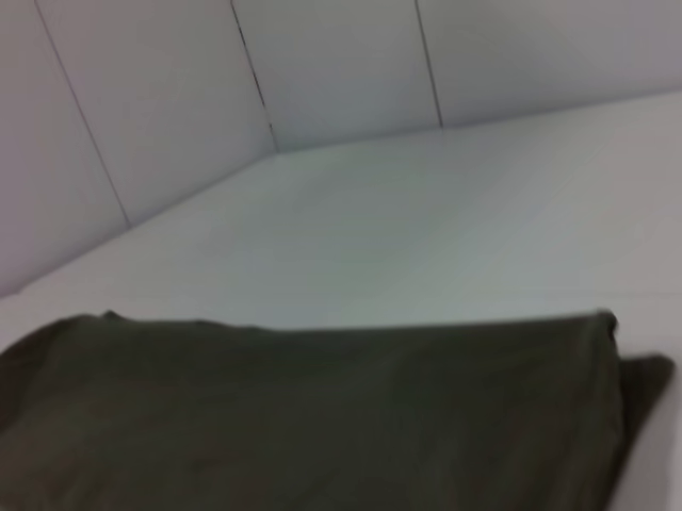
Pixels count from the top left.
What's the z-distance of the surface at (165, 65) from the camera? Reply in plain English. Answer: Estimated at 111 cm.
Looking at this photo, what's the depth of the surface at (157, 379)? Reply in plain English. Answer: I'd say 51 cm.
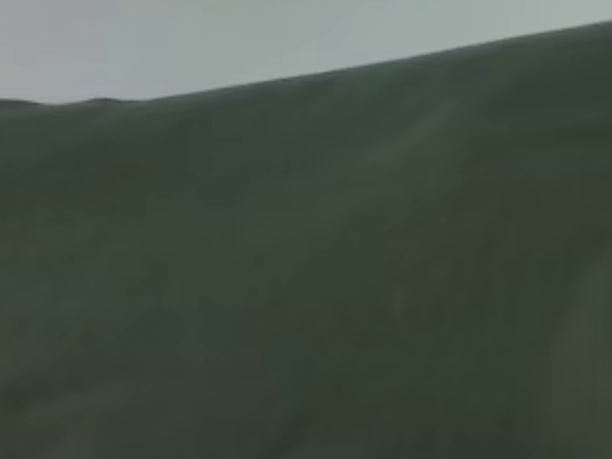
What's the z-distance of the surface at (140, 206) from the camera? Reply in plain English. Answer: Estimated at 41 cm.
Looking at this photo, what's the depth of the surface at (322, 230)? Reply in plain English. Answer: I'd say 36 cm.
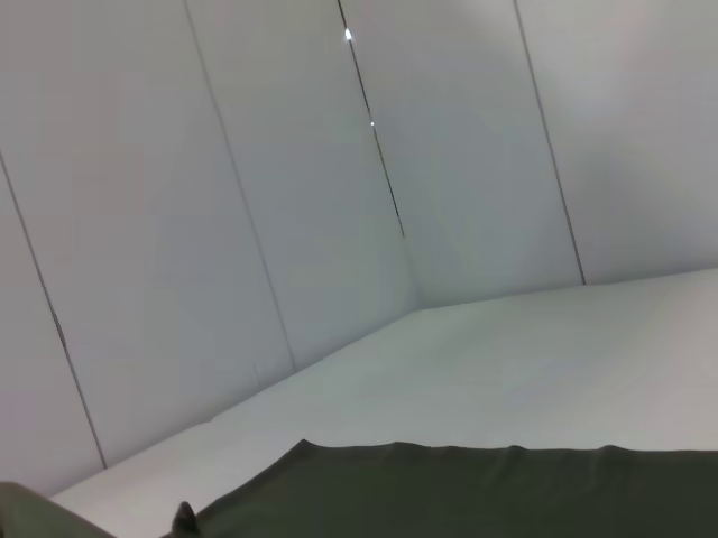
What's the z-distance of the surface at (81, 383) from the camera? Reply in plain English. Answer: Estimated at 97 cm.
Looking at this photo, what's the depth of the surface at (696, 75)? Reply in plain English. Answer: I'd say 103 cm.
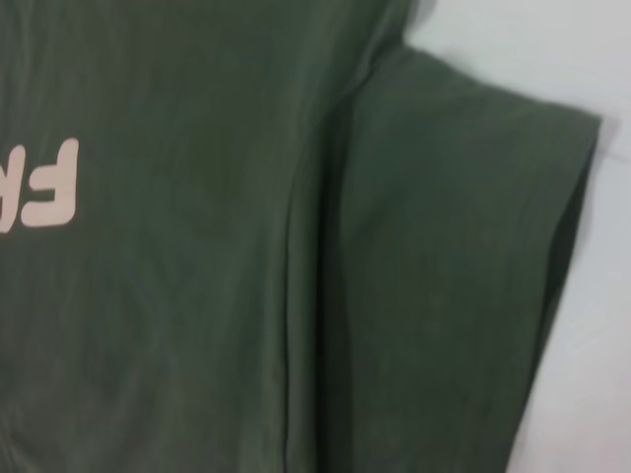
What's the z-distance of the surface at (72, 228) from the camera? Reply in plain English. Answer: Estimated at 31 cm.
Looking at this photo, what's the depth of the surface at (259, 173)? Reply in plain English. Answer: I'd say 28 cm.
